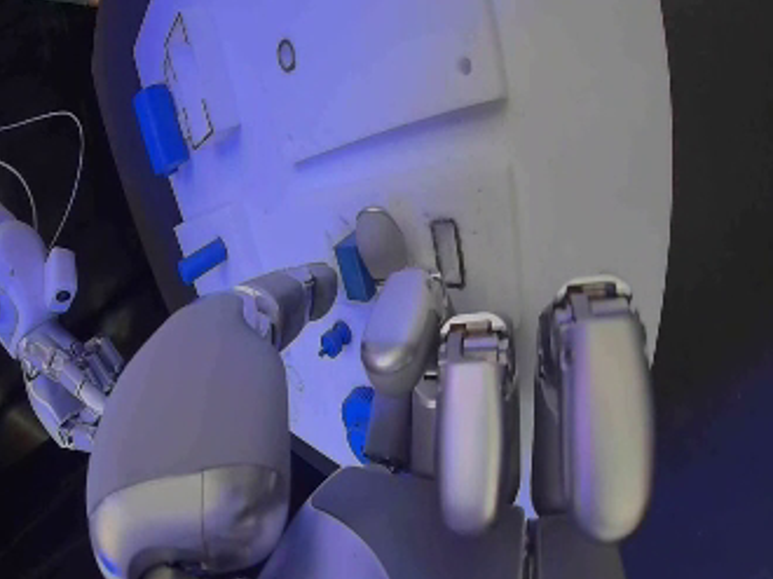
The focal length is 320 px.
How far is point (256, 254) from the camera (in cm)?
23.4
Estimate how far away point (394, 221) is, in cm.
13.2
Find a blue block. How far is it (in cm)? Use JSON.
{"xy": [153, 109], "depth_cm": 21.7}
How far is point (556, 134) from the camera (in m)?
0.08
